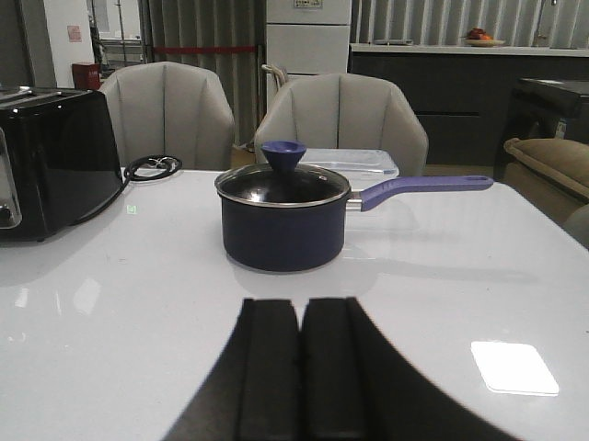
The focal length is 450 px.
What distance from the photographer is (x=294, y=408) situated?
7.7 cm

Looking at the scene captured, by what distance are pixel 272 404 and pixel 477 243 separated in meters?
0.618

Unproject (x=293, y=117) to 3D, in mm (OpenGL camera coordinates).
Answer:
(5, 275, -1341)

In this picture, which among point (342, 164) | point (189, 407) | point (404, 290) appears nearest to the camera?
point (189, 407)

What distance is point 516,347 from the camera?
0.423m

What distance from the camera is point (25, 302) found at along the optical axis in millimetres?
477

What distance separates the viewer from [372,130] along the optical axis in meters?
1.335

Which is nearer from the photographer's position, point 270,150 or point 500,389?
point 500,389

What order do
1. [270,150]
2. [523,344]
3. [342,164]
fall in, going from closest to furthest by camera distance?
[523,344] < [270,150] < [342,164]

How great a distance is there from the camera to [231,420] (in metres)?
0.073

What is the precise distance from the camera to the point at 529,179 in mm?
1517

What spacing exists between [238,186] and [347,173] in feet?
0.640

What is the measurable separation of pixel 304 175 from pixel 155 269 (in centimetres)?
21.7

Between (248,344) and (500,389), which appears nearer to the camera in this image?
(248,344)

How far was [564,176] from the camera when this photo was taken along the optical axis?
133.8 cm

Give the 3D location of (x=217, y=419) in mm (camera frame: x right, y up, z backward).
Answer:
(-12, -34, -73)

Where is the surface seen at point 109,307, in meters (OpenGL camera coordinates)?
(-0.188, -0.100, -0.470)

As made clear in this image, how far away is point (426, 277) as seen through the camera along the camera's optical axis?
0.545 metres

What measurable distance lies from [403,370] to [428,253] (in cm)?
54.3

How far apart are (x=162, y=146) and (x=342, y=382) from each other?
5.255 ft

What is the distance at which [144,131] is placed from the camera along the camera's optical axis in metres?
1.565

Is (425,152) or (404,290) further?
(425,152)

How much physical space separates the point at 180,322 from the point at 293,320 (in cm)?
37.2
